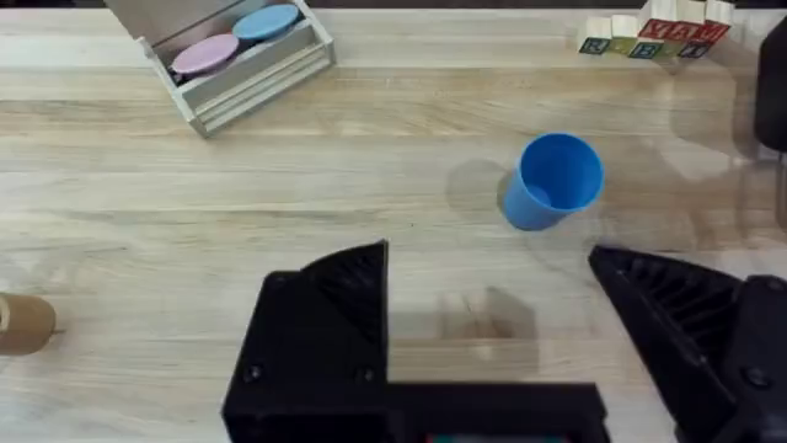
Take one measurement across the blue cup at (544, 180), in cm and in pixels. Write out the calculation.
Physical size ≈ 11.3 cm
Edges: (500, 205), (596, 153)
Size in pixels = √((596 - 500)² + (205 - 153)²) = 109 px
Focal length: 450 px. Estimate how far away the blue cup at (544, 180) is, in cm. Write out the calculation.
Depth = focal length × physical size / size in pixels = 450 × 11.3 / 109 = 46.7 cm
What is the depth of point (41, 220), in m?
0.523
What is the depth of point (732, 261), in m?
0.477
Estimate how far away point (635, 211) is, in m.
0.494
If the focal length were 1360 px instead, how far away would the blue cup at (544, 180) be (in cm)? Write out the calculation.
Depth = focal length × physical size / size in pixels = 1360 × 11.3 / 109 = 141.0 cm
